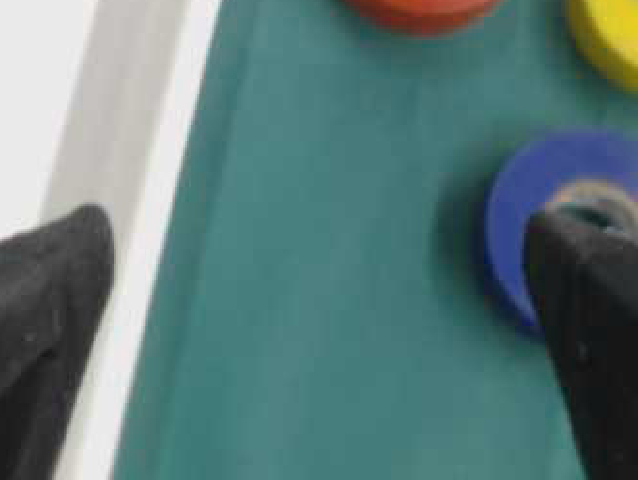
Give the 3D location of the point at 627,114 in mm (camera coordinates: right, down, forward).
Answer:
(111, -45, 440)

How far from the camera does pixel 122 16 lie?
415 millimetres

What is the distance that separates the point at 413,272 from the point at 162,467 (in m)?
0.104

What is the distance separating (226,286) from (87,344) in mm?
243

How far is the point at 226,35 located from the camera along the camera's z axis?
42.2cm

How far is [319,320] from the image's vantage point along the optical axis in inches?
15.87

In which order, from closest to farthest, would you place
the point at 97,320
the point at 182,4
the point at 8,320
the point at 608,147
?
the point at 8,320
the point at 97,320
the point at 182,4
the point at 608,147

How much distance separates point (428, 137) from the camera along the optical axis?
425 millimetres

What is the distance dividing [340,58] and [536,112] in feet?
0.238

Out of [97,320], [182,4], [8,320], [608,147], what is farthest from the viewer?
[608,147]

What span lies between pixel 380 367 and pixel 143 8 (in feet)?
0.473

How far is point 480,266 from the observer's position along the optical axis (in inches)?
16.17

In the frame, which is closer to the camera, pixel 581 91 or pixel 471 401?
pixel 471 401

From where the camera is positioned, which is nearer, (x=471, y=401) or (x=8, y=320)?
(x=8, y=320)

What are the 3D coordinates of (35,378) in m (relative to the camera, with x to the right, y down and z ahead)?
(-0.033, 0.016, 0.143)

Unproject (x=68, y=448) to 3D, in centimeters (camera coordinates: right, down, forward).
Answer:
(-7.1, 5.9, 34.9)

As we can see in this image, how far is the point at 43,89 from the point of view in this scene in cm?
40.5

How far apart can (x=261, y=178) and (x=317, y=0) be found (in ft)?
0.227

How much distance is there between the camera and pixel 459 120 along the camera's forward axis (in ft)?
1.407

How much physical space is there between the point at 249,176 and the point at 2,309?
0.950 ft

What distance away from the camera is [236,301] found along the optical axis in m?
0.400

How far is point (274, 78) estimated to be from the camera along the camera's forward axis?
1.383 feet

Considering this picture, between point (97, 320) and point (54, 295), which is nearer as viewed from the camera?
point (54, 295)
